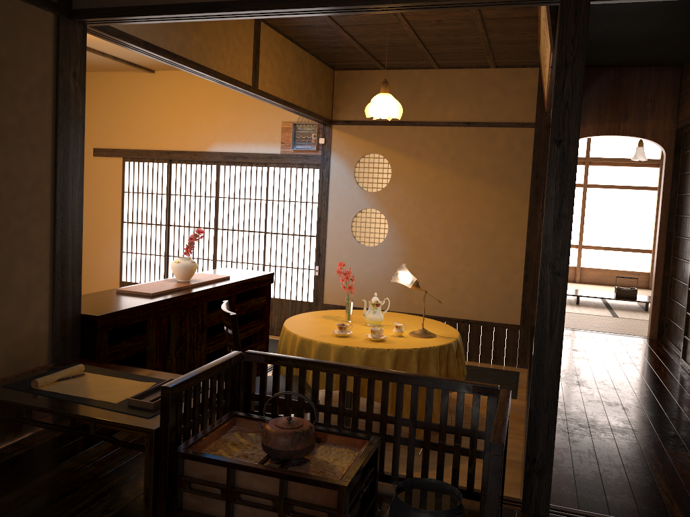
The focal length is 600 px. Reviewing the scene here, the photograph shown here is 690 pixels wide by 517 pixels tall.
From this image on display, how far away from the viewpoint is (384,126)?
643cm

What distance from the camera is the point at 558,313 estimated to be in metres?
2.29

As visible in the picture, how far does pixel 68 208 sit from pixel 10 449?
1.15 meters

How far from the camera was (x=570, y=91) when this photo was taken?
7.34ft

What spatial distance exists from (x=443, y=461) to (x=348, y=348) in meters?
1.49

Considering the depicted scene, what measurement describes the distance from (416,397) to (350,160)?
4399mm

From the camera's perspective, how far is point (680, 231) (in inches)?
213

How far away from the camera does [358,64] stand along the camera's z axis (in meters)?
6.25

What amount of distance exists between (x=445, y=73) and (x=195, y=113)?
9.80 ft

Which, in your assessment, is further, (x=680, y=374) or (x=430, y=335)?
(x=680, y=374)

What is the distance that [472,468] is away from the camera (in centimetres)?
239

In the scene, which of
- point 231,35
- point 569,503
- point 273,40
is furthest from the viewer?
point 273,40

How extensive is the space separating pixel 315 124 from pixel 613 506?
5052mm

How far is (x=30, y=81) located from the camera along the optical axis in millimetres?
2722

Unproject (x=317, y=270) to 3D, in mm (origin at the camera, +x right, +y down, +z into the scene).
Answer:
(-315, 335, 6718)

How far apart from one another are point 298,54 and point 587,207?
33.2 feet

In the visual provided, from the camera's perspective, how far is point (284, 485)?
6.41ft

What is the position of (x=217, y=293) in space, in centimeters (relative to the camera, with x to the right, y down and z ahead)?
(-91, 37, 425)

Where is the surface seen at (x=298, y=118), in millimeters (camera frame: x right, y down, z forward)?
(-527, -1387, 6725)

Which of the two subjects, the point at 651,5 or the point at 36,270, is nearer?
the point at 36,270

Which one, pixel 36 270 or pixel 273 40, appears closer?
pixel 36 270

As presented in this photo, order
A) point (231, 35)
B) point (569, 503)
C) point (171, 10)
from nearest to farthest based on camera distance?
point (569, 503), point (171, 10), point (231, 35)

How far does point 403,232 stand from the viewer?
643cm
